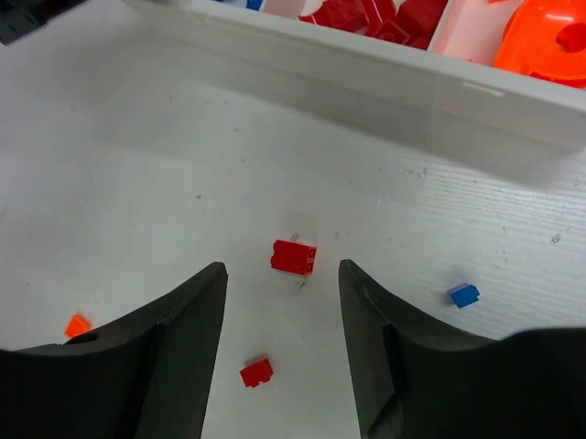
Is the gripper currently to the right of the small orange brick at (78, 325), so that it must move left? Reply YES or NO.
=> YES
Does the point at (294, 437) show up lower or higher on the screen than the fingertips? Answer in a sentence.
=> The point at (294, 437) is lower in the photo.
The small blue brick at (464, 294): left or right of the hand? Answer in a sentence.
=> To grasp the small blue brick at (464, 294), the jaws have to slide right.
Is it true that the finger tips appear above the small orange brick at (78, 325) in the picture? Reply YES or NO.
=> YES.
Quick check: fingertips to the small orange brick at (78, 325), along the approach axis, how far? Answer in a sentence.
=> Along the tool axis, the small orange brick at (78, 325) sits beyond the tool tip by 2.6 centimeters.
